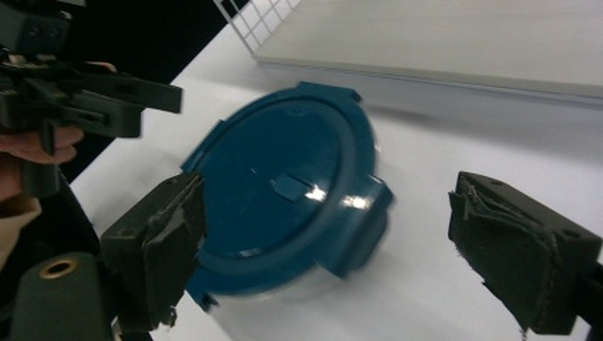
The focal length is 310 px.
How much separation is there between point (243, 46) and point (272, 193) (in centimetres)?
35.5

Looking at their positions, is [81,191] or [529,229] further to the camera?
[81,191]

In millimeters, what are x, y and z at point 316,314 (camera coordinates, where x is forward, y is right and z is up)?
(197, 10, -93)

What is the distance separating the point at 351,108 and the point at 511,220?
0.413 ft

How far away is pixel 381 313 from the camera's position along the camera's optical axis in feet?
0.593

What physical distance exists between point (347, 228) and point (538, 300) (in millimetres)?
84

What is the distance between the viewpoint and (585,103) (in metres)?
0.192

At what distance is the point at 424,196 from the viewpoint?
0.208 meters

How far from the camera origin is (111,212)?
37.1cm

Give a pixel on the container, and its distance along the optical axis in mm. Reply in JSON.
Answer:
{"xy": [285, 185], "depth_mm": 173}

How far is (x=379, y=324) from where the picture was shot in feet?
0.585

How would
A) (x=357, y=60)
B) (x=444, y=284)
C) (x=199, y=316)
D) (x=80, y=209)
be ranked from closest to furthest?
(x=444, y=284)
(x=199, y=316)
(x=357, y=60)
(x=80, y=209)

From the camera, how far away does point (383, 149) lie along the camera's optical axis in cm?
24.4

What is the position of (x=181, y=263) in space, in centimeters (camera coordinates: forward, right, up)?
(7.9, -3.1, -2.4)

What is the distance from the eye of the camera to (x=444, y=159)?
0.216m

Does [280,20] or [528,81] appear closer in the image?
[528,81]

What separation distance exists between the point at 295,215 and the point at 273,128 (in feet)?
0.235

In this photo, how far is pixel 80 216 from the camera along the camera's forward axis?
0.387 meters
